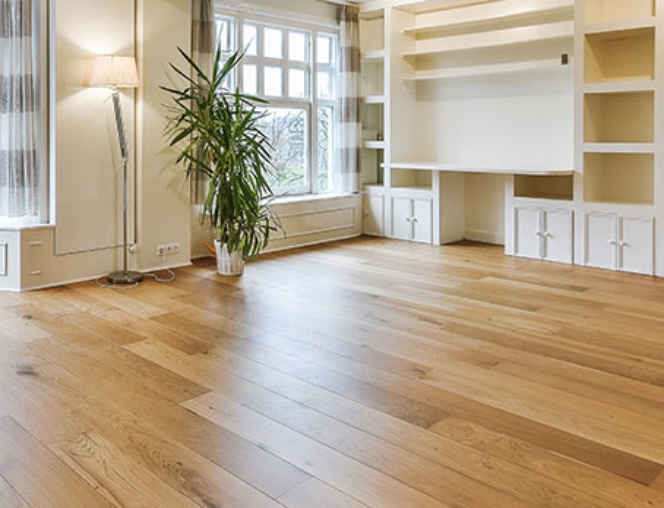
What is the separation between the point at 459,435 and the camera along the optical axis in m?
2.47

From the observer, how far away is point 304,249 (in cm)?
649

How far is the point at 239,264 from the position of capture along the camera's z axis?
533 cm

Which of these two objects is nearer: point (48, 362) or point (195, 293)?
point (48, 362)

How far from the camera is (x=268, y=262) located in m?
5.83

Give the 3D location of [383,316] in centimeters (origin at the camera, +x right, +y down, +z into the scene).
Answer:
(33, 39, 406)

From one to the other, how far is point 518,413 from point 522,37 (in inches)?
176

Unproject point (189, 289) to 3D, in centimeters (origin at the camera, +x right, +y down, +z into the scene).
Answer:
(-110, 26, 481)

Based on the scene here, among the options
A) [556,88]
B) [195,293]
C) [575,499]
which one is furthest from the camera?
[556,88]

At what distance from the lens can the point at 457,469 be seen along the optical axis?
222cm

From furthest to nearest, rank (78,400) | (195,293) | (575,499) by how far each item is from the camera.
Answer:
1. (195,293)
2. (78,400)
3. (575,499)

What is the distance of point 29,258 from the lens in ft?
15.4

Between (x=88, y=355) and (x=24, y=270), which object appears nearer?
(x=88, y=355)

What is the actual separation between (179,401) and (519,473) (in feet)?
4.66

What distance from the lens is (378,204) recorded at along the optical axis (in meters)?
7.24

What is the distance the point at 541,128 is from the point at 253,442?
16.5 feet

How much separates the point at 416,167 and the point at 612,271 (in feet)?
7.35

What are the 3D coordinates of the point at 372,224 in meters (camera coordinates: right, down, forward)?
(0.47, -0.36, 7.34)

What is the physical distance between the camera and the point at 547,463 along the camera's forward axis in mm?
2262

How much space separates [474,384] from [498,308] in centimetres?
140

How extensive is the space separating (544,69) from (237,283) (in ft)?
12.4

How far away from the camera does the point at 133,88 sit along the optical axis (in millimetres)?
5129

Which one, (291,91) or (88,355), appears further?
(291,91)
